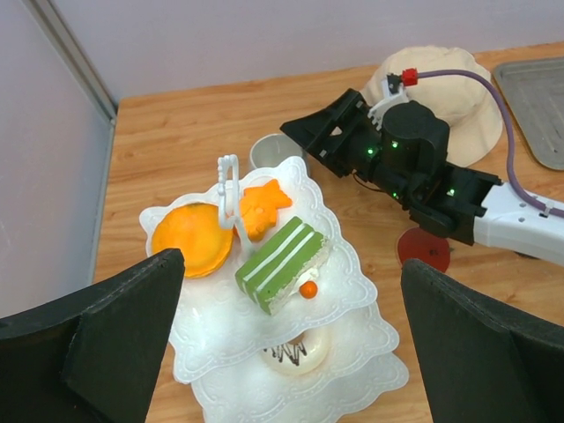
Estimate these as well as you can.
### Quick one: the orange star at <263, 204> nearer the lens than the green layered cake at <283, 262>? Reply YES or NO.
NO.

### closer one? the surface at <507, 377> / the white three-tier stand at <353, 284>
surface at <507, 377>

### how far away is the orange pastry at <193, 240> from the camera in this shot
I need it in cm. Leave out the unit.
28

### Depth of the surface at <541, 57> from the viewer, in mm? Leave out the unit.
735

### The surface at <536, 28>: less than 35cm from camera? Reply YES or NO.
NO.

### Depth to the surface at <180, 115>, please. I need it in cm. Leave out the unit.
73

